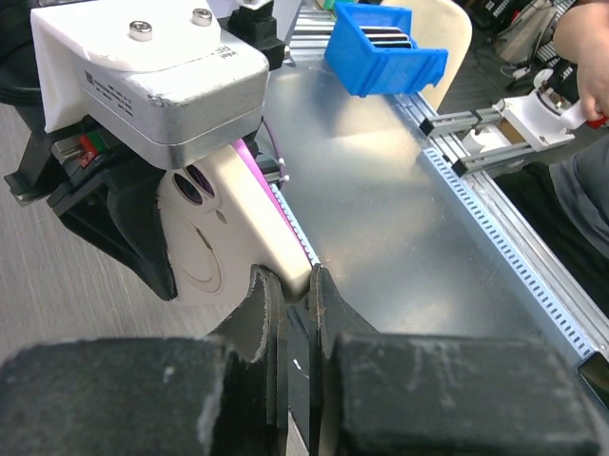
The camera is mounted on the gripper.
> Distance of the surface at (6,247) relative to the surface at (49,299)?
Roughly 0.08 m
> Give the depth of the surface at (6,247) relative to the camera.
Roughly 0.41 m
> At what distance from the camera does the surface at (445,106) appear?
Roughly 2.47 m
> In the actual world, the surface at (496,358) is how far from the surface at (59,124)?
Roughly 0.14 m
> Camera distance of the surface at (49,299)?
Roughly 0.39 m
